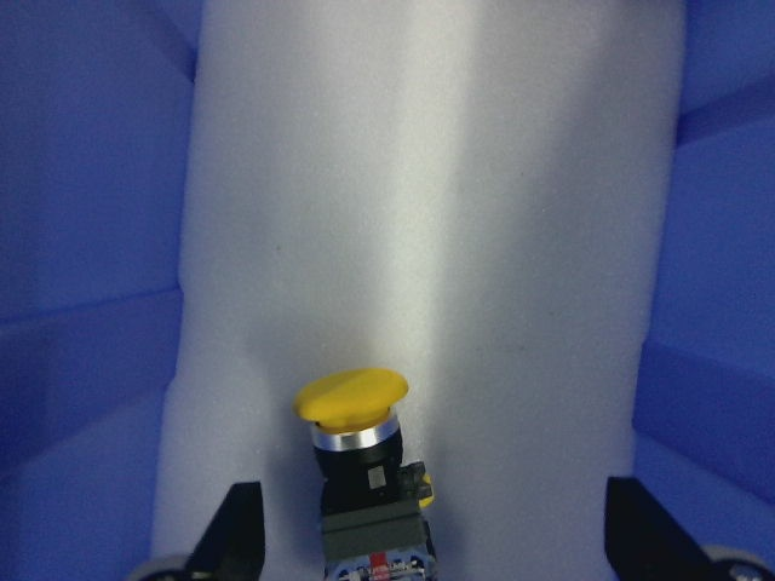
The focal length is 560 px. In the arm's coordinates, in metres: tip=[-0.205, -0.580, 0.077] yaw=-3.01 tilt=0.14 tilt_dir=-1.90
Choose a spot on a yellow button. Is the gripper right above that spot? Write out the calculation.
Yellow button: at (351, 400)
Spot straight below the gripper: (414, 447)
Offset right in the image ≈ -0.022 m
Offset up in the image ≈ 0.024 m
Image right, in the arm's axes = (cos(yaw), sin(yaw)) = (cos(-3.01), sin(-3.01)) = (-0.991, -0.131)
Image up, in the arm's axes = (-sin(yaw), cos(yaw)) = (0.131, -0.991)
Move = offset right × image right + offset up × image up = -0.022 × (-0.991, -0.131) + 0.024 × (0.131, -0.991) = (0.025, -0.021) m
Goal = tip + move = (-0.205, -0.580) + (0.025, -0.021) = (-0.180, -0.601) m
Distance to move = √(0.025² + (-0.021)²) = 0.033 m
Lined up (within 0.02 m)? 0.033 ≥ 0.02, so no
